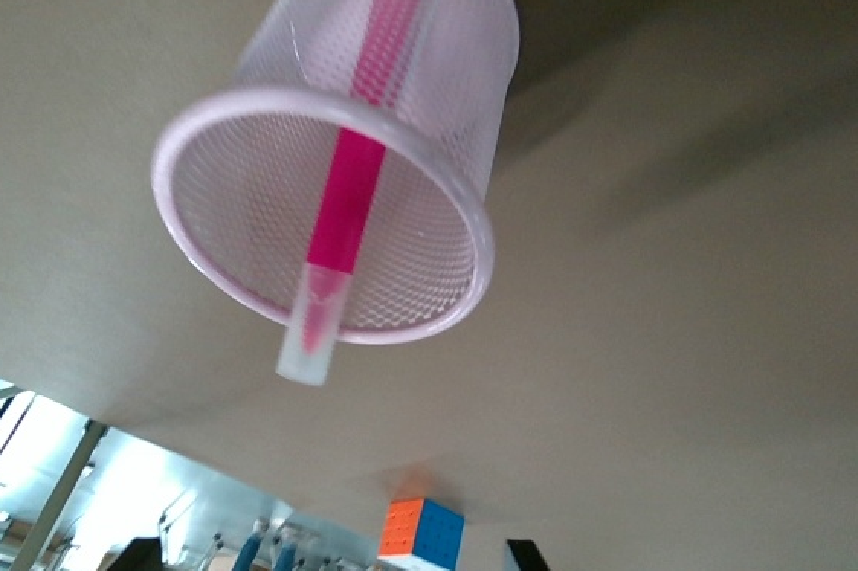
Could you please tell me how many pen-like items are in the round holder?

Just one.

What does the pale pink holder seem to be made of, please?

It seems to be made of coated metal mesh.

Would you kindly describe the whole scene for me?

A pale pink mesh cup holding a bright pink pen-like item with a translucent end is on a plain greyish-brown surface. A puzzle cube with orange, blue and white faces is near the bottom edge, beside a partly visible dark object. The lower left corner shows a bright, blurry room beyond the surface.

Say whether the pale pink cup at column 240, row 177 is less than 9.6 in from the pincer tips. Write 1 for yes and 0 for no.

1

